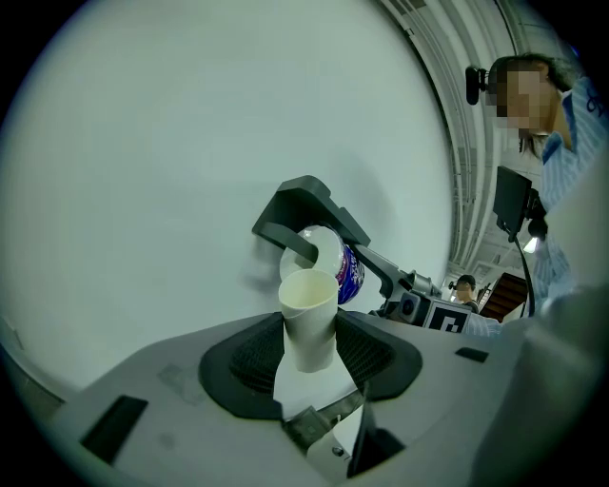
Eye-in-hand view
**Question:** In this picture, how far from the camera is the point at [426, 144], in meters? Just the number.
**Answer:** 0.551

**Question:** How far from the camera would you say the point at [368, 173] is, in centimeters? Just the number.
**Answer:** 33.6

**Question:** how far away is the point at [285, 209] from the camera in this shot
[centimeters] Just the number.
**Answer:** 24.1

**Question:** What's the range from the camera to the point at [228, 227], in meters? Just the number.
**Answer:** 0.203

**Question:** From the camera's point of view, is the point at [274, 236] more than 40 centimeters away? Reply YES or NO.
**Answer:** NO

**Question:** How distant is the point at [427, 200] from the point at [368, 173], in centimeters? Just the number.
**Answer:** 60.5

